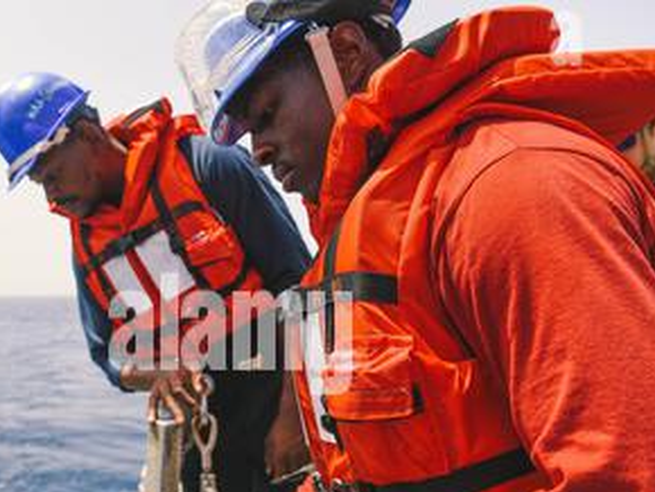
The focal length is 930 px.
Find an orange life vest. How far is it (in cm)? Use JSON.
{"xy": [161, 242], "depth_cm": 207.2}
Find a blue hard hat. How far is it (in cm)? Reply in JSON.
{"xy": [32, 118], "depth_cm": 205.5}
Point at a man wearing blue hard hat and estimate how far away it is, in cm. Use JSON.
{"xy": [170, 271], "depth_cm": 207.6}
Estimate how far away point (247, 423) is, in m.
2.090
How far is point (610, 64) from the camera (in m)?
1.028
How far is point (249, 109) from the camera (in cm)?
118.3
